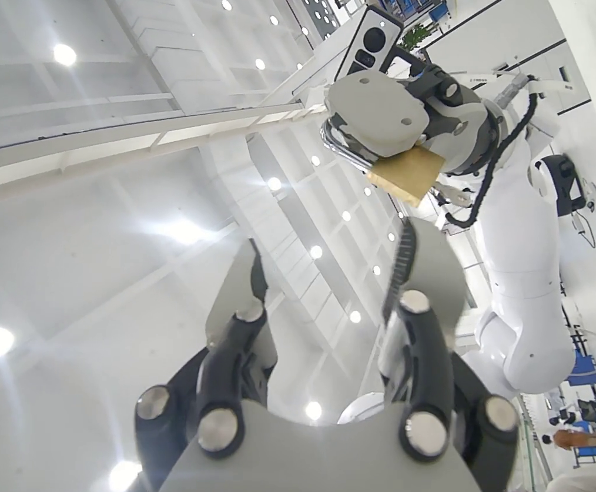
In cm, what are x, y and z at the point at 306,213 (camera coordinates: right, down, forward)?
(19.2, -60.9, 506.6)

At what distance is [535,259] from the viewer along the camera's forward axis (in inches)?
13.03

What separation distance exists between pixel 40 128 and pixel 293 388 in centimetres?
437.3

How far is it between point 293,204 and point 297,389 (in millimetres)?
2965

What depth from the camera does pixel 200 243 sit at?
376.6 centimetres

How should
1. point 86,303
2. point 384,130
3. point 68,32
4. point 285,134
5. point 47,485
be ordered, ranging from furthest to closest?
point 285,134 > point 68,32 > point 86,303 > point 47,485 > point 384,130

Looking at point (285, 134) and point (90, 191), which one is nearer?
point (90, 191)

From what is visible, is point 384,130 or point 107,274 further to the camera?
point 107,274

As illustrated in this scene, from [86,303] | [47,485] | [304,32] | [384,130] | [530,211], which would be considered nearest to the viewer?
[384,130]

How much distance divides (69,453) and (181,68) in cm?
476.1

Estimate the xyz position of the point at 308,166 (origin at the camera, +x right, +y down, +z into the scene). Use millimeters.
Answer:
(242, -1609, 5519)

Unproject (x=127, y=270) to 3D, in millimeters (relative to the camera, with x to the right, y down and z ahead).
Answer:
(-1864, 263, 3128)

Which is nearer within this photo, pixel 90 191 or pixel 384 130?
pixel 384 130

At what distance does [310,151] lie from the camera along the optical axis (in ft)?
18.710

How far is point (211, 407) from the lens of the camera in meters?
0.068

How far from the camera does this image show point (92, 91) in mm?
3466

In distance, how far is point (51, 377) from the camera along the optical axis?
96.14 inches

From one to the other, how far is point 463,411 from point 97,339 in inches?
135.16

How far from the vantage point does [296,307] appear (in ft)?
14.262

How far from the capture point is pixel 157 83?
4.045 meters

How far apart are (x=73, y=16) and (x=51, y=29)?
50.9cm

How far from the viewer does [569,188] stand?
213.6 centimetres

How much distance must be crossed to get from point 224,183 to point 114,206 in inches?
55.97
